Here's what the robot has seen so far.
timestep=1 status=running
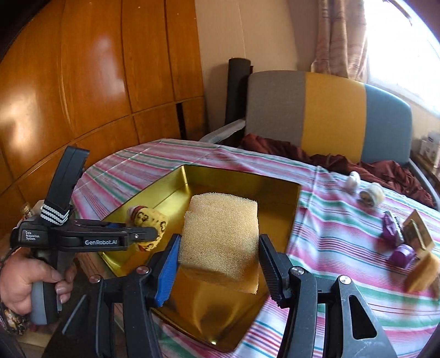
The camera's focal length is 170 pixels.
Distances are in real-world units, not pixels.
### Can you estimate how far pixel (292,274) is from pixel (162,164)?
roughly 54.0 cm

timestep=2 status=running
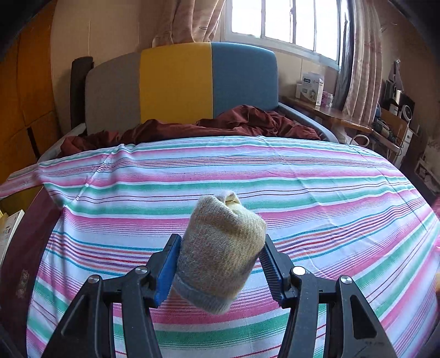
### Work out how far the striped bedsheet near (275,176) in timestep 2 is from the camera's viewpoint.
Its depth is about 26.0 cm.

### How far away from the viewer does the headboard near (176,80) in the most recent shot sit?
It's about 69.8 cm away.

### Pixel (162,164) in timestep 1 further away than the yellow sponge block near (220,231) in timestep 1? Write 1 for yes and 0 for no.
1

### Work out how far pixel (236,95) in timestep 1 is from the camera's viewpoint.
Approximately 104.8 cm.

